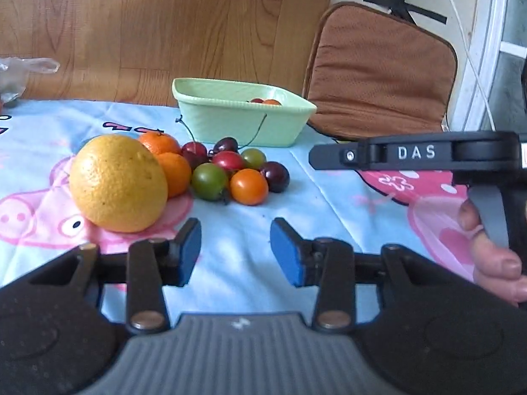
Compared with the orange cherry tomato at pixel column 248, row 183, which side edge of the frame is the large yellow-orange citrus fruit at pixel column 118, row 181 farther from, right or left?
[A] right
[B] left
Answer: [A] right
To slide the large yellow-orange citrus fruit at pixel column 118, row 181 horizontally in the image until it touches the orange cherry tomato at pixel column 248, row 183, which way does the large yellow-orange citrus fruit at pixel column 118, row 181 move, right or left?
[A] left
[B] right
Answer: [B] right
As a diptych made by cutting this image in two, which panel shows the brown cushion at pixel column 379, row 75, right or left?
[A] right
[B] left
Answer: [A] right
